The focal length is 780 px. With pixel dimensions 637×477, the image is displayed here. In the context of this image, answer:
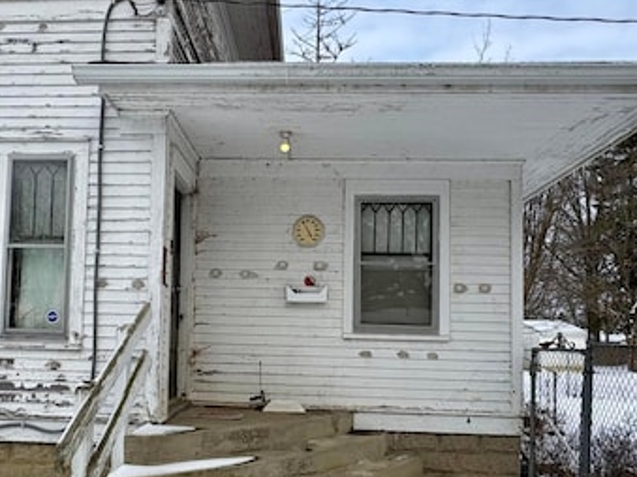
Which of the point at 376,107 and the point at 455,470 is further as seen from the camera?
the point at 455,470

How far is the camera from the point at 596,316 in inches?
990

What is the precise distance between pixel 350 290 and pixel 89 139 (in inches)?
109

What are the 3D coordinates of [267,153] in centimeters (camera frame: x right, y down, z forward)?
(-48, -81, 728)

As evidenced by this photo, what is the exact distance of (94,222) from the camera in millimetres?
6240

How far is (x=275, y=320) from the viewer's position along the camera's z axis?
740 cm

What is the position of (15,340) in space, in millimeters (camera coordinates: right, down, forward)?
(-2440, 821, 6231)

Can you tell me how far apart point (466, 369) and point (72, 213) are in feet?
12.4

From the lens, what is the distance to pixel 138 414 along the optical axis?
19.6 feet

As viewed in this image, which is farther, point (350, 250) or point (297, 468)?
point (350, 250)

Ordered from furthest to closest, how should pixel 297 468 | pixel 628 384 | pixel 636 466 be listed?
1. pixel 628 384
2. pixel 636 466
3. pixel 297 468

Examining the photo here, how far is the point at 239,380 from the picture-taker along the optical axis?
739 cm

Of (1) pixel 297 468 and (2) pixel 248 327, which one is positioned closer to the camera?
(1) pixel 297 468

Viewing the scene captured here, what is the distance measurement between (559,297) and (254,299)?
19.7 m

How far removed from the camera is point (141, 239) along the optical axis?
621 cm

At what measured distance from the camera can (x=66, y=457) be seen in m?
4.03

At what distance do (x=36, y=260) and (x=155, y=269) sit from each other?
1.04 metres

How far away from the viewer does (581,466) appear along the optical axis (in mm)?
6223

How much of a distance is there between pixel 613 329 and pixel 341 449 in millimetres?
20953

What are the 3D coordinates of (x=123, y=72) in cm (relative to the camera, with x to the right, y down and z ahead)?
(-139, -118, 537)

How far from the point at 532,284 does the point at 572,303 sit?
15.4 feet

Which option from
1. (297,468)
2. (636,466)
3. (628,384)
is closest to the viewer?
(297,468)

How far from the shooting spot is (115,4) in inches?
249
